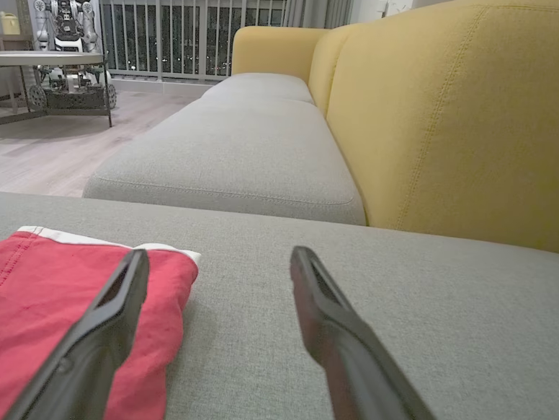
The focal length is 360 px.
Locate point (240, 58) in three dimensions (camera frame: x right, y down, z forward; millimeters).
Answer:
(-268, -1050, 2449)

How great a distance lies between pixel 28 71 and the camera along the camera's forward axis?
2238mm

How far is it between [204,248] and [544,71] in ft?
1.492

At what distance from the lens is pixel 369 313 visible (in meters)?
0.317

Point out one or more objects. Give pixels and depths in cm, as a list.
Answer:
- folded garment (39, 293): 21.4 cm

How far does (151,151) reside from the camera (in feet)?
2.326

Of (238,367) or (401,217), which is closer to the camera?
(238,367)

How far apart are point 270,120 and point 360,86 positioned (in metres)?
0.267

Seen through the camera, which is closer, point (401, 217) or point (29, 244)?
point (29, 244)

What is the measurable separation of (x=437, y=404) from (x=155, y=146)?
0.661 m

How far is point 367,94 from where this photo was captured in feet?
2.731

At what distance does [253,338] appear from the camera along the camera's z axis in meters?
0.269

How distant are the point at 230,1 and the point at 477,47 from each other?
3.106 meters

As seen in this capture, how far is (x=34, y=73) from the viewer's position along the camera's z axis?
86.98 inches

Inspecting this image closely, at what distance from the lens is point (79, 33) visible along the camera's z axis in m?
2.260

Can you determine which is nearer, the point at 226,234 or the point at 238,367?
the point at 238,367

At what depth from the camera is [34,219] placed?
38.5 centimetres

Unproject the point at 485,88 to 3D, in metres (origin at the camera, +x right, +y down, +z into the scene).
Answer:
(0.256, -0.153, 0.490)
